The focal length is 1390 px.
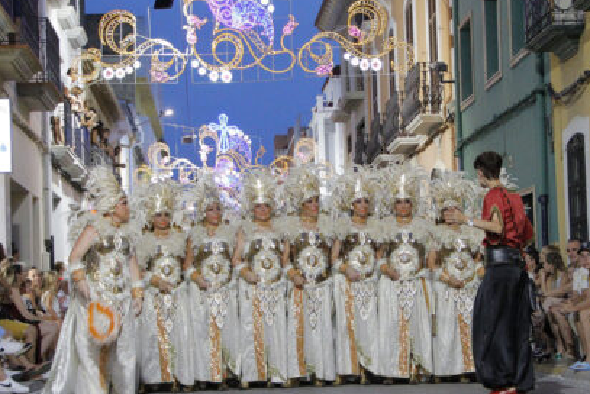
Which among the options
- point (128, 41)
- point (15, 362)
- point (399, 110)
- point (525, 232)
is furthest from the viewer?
point (399, 110)

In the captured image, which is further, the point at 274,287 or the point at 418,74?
the point at 418,74

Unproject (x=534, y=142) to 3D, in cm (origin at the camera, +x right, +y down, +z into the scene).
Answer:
(411, -93, 2372)

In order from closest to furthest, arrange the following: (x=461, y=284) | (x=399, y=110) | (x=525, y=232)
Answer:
(x=525, y=232), (x=461, y=284), (x=399, y=110)

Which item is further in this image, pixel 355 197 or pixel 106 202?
pixel 355 197

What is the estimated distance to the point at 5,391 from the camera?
14.4 m

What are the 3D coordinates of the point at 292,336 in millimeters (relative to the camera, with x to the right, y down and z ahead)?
(-30, 1473, 14584)

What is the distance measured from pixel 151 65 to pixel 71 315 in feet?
58.0

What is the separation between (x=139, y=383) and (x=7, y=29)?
11578 mm

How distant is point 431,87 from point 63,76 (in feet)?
38.0

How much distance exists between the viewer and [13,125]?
28002mm

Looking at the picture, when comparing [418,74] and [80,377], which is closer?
[80,377]

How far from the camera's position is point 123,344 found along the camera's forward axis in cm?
1202

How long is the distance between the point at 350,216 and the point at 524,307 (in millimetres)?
4193

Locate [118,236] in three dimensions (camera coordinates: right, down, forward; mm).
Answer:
(-1571, 355, 12362)

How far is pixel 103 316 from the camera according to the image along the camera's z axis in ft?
39.2

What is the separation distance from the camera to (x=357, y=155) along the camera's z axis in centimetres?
5008

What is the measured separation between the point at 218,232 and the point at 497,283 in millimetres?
4344

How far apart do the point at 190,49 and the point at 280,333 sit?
15083 millimetres

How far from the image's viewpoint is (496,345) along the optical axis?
1087cm

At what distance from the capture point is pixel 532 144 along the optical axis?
2386 cm

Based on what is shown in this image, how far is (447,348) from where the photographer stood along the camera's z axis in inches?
567

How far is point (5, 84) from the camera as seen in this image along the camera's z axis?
27.6m
